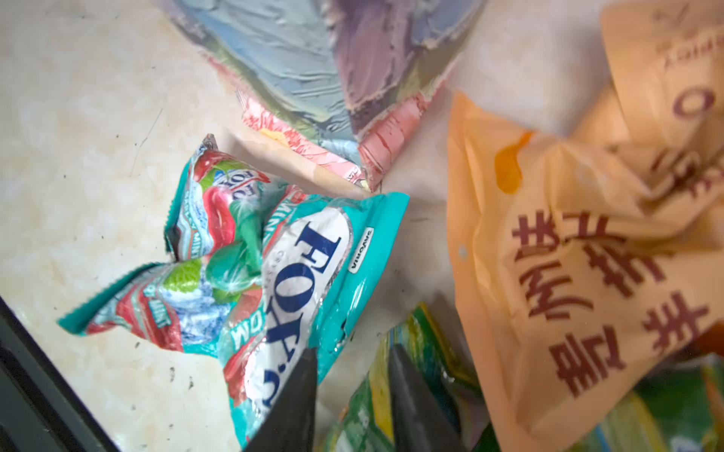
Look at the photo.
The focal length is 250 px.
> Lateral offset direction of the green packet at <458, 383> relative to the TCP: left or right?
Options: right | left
right
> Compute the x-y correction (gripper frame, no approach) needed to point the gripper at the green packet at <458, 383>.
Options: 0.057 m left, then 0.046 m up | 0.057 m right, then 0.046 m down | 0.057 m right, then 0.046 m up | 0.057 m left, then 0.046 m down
0.057 m right, then 0.046 m down
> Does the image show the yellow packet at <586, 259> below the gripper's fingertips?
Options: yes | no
no
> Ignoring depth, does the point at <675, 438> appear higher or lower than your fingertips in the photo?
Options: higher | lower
lower
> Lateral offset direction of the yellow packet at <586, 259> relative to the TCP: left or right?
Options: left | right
right
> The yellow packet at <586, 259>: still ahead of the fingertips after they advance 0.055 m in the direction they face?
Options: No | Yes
No
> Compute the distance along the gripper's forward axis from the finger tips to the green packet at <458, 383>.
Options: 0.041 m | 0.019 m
0.019 m
